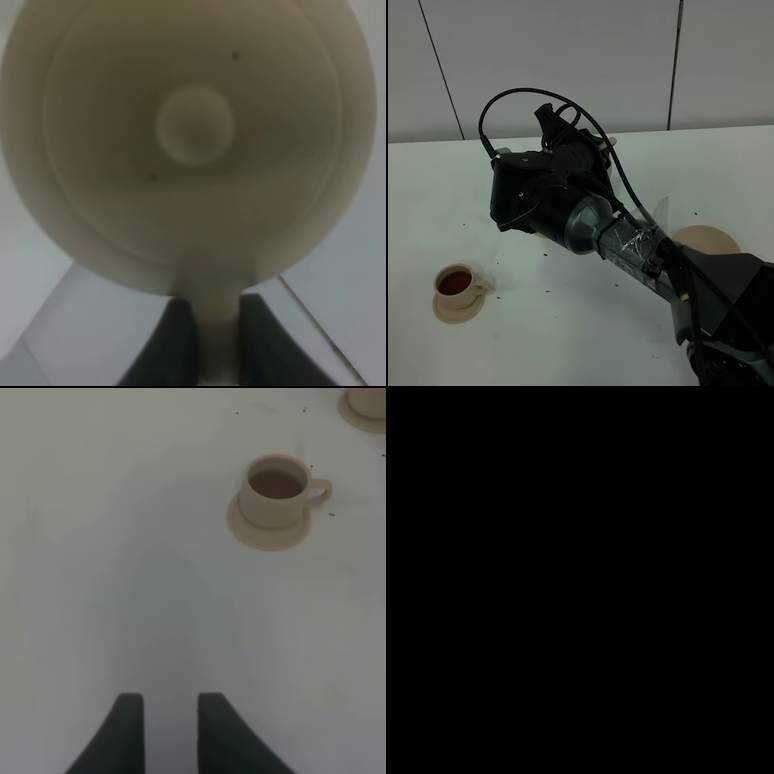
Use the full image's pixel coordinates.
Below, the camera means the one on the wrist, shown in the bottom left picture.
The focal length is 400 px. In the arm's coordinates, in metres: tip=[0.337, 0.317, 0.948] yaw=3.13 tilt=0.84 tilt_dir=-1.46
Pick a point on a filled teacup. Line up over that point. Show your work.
Filled teacup: pixel (275, 491)
Where the gripper would land: (179, 710)
Gap right in the image: about 0.044 m
Gap up in the image: about 0.092 m
Image right, in the arm's axes = (cos(yaw), sin(yaw)) = (cos(3.13), sin(3.13)) = (-1.000, 0.012)
Image up, in the arm's axes = (-sin(yaw), cos(yaw)) = (-0.012, -1.000)
Move = gap right * image right + gap up * image up = 0.044 * (-1.000, 0.012) + 0.092 * (-0.012, -1.000) = (-0.045, -0.091) m
New position = tip + move = (0.337, 0.317) + (-0.045, -0.091) = (0.292, 0.226) m
Length of the move = sqrt((-0.045)^2 + (-0.091)^2) = 0.102 m
Lined up before the move (within 0.02 m)? 0.102 >= 0.02, so no
